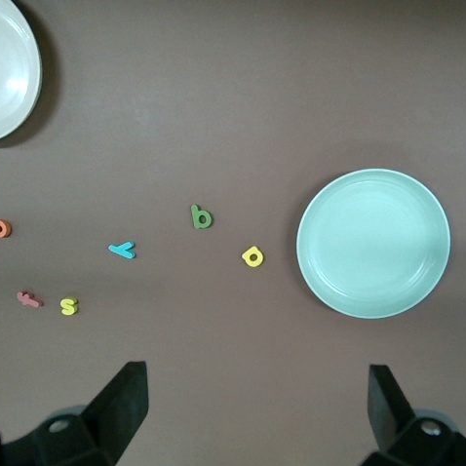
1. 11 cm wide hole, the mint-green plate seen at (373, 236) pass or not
no
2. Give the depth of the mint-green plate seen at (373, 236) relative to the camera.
~50.6 cm
